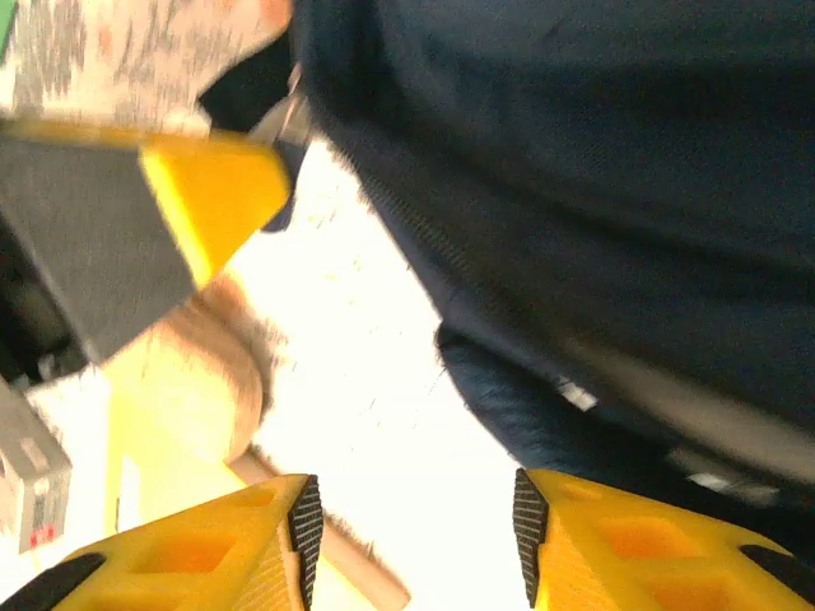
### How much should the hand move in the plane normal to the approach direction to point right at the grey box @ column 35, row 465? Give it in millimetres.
left by 286mm; down by 197mm

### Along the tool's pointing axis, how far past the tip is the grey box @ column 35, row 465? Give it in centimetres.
around 22.0cm

